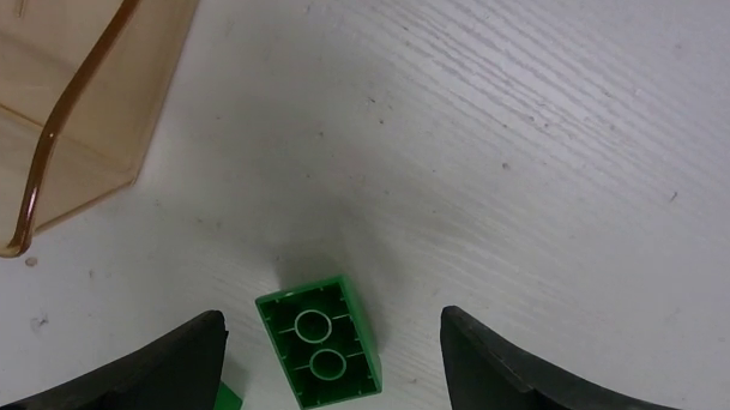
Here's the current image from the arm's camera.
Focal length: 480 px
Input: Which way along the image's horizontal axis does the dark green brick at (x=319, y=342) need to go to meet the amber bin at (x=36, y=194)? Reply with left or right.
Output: left
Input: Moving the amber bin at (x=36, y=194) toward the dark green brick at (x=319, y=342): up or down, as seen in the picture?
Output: down
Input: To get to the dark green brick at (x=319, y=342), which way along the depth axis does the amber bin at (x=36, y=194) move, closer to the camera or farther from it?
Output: farther
